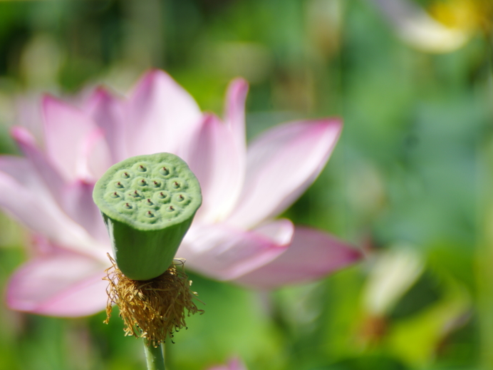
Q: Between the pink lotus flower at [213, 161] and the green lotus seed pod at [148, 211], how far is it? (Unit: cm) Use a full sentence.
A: A string stretched from the green lotus seed pod at [148, 211] to the pink lotus flower at [213, 161] would measure 17.4 centimetres.
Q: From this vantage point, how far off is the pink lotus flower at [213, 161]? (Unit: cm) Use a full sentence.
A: Along the camera's viewing axis, the pink lotus flower at [213, 161] is 59.0 centimetres out.
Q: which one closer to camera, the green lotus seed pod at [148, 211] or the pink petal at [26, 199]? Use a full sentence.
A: In the comparison between the green lotus seed pod at [148, 211] and the pink petal at [26, 199], the closer to the camera is the green lotus seed pod.
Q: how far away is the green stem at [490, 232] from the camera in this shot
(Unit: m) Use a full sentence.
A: Measured from the camera, the green stem at [490, 232] is 0.763 metres away.
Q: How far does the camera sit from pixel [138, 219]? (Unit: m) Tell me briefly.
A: From the lens, pixel [138, 219] is about 0.420 metres away.
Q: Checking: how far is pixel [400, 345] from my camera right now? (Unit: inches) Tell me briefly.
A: The range from the camera to pixel [400, 345] is 37.2 inches.
